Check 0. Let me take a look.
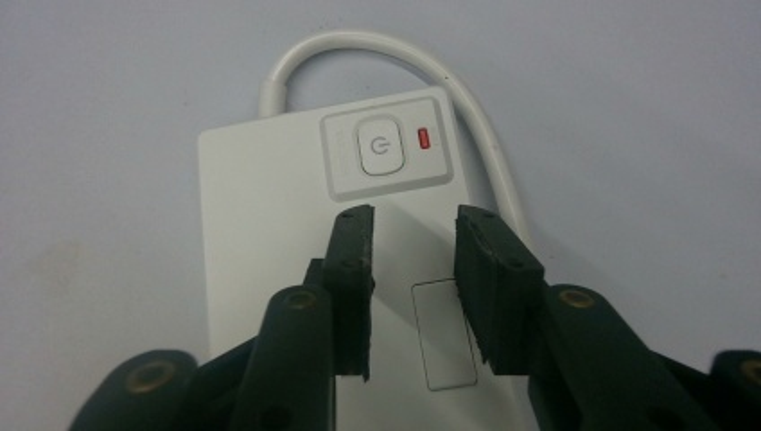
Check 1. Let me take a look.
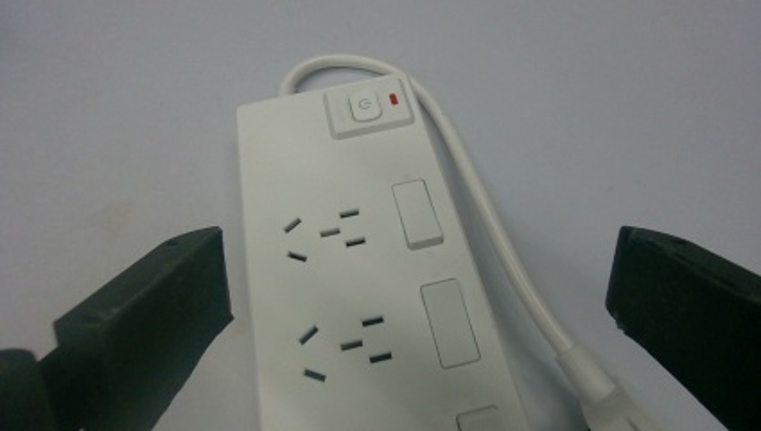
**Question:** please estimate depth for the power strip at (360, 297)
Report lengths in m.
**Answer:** 0.144 m

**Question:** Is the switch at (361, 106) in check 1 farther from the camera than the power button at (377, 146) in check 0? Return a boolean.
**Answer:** True

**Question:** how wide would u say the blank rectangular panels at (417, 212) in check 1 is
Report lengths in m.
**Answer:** 0.014 m

